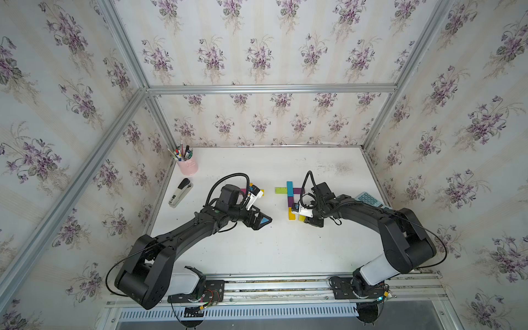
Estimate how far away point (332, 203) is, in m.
0.67
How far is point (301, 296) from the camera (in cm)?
74.1
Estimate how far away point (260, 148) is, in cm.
125.5
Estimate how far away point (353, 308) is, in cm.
71.9
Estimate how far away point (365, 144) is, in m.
1.26
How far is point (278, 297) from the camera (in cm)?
73.9
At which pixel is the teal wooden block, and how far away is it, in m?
(289, 184), 1.057 m
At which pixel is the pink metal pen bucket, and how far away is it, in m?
(190, 167), 1.047 m
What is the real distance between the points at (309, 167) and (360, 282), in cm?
61.6
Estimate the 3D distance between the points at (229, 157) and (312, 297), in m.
0.81
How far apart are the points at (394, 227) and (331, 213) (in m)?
0.22
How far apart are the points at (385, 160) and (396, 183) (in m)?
0.14
